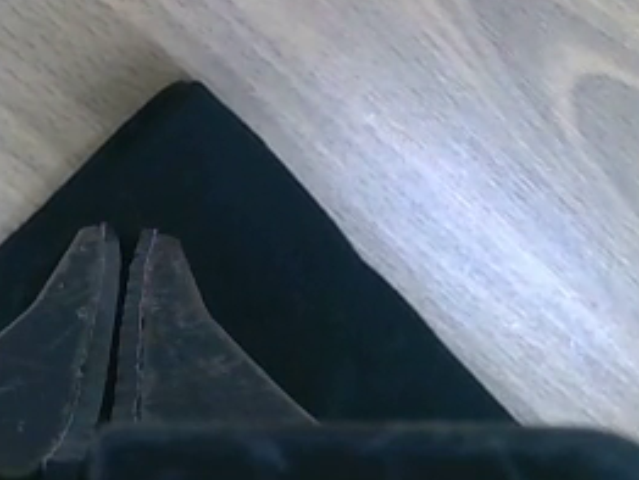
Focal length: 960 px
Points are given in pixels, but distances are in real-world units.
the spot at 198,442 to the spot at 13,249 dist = 184mm
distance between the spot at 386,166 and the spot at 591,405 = 84mm
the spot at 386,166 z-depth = 223mm
